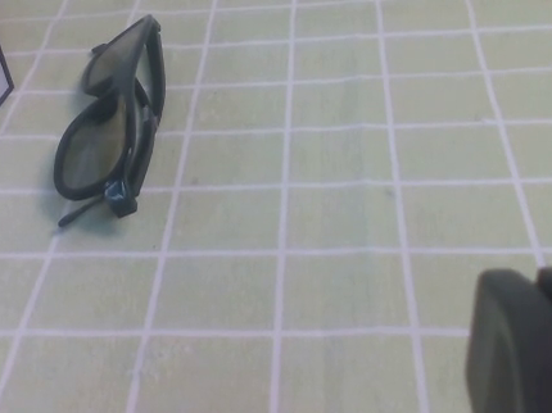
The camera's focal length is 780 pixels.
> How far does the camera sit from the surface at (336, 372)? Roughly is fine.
28 centimetres
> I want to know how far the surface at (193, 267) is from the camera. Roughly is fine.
32 centimetres
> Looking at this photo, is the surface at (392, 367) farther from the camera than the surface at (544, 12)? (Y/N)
N
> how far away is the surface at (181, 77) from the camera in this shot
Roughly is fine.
42 centimetres
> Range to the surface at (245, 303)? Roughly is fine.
30 centimetres
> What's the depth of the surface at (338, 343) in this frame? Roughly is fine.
29 centimetres
